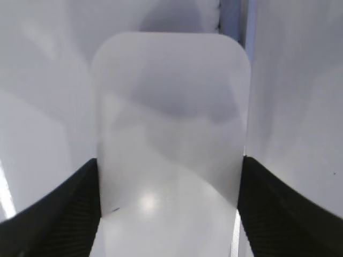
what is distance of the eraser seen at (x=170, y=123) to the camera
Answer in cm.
10.6

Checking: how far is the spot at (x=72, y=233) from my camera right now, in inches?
3.3

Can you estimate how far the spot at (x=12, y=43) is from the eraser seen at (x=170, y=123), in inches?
3.9

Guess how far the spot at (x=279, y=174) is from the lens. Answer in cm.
18.6

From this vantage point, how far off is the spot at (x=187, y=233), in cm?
12.0

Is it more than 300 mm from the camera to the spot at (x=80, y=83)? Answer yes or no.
no

